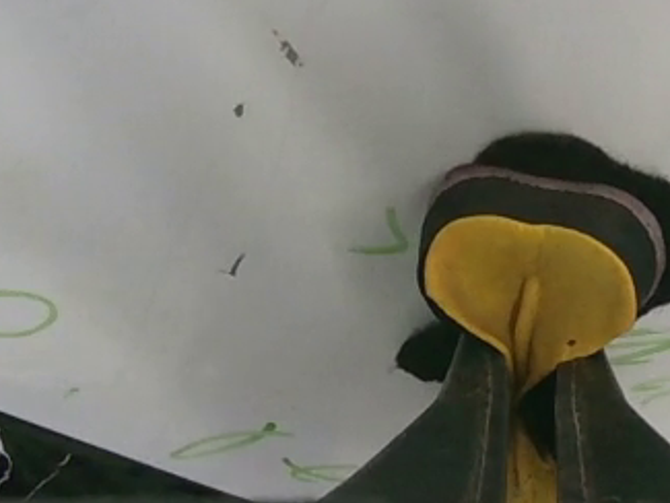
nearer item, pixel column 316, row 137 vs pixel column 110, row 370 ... Pixel column 316, row 137
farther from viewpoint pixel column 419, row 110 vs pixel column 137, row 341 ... Pixel column 137, row 341
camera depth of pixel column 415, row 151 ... 13.1 cm
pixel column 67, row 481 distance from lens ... 29.7 cm
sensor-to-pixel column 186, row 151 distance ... 13.9 cm
